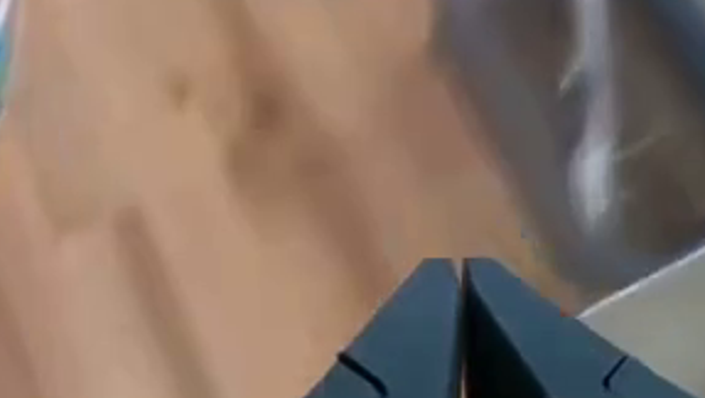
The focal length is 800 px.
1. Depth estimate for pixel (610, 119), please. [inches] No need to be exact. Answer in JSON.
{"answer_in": 17}
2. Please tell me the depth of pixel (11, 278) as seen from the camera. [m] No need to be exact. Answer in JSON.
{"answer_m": 0.40}
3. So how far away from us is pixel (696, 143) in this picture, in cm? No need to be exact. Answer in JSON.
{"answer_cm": 44}
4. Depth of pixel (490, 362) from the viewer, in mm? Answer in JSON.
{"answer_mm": 87}
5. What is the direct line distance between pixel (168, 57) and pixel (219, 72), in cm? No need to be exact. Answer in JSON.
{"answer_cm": 3}
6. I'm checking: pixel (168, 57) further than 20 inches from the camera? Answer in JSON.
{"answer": false}
